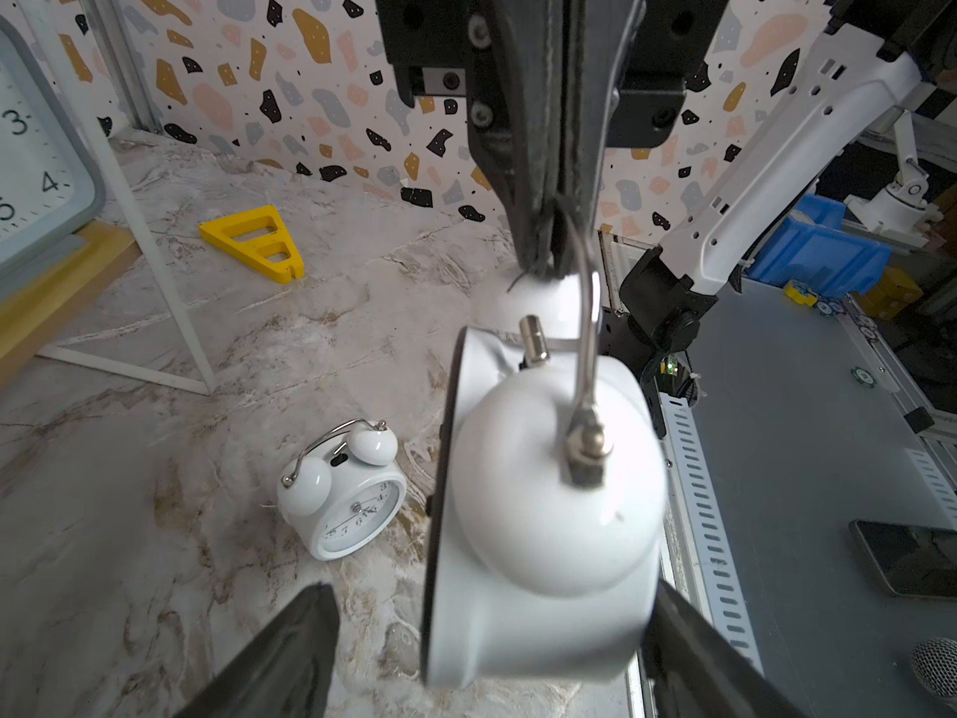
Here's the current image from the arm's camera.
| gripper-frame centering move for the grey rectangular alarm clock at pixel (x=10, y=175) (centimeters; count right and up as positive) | [-24.6, 8.0] |
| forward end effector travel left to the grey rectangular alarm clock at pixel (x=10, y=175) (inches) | 6.6 |
